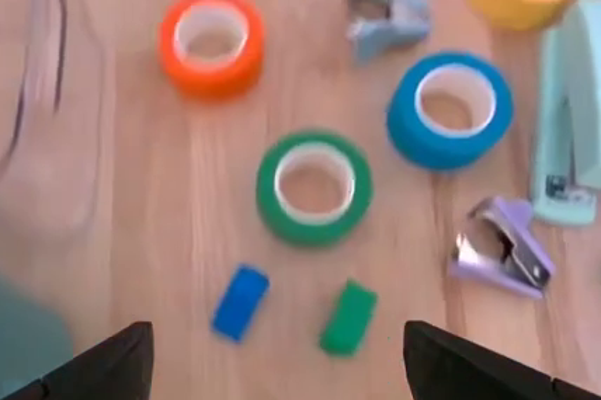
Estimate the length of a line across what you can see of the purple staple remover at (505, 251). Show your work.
True size ≈ 4.4 cm
Endpoints: (497, 283), (520, 199)
Apparent size = √((520 - 497)² + (283 - 199)²) = 87 px
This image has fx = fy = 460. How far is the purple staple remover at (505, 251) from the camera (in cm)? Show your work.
Depth = focal length · true size / apparent size = 460 · 4.4 / 87 = 23.3 cm
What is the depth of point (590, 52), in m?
0.23
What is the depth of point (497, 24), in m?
0.27
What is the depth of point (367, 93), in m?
0.27
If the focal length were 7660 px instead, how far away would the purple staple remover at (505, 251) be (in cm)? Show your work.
Depth = focal length · true size / apparent size = 7660 · 4.4 / 87 = 387.4 cm
